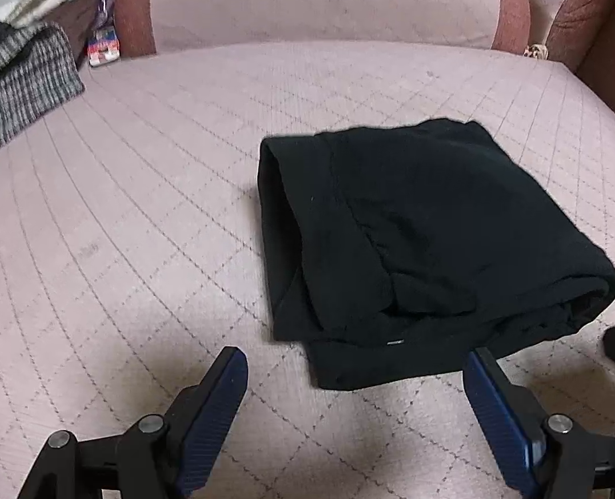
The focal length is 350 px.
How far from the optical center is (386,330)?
0.170 m

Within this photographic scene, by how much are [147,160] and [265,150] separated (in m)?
0.146

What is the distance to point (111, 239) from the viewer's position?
0.244 metres

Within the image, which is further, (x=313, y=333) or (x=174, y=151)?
(x=174, y=151)

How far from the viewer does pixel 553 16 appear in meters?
0.464

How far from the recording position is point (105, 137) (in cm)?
33.3

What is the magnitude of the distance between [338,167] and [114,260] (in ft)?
0.569

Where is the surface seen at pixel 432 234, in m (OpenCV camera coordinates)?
(0.067, -0.008, 0.180)

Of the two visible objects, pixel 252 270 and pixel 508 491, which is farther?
pixel 252 270

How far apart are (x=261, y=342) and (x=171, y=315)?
0.061 meters

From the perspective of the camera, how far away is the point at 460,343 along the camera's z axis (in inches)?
6.96

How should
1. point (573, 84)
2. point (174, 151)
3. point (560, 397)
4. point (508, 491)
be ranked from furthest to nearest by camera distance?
point (573, 84) > point (174, 151) > point (560, 397) > point (508, 491)

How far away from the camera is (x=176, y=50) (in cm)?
51.9

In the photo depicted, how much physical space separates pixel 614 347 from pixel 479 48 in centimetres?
63.2

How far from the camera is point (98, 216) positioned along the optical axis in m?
0.259

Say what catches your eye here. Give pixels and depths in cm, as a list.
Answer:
- folded black pants (415,245): 18.0 cm
- sofa seat (101,245): 24.0 cm

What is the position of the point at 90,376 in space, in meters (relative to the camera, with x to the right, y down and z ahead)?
(-0.136, 0.075, 0.175)

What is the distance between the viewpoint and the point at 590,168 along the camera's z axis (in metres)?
0.297
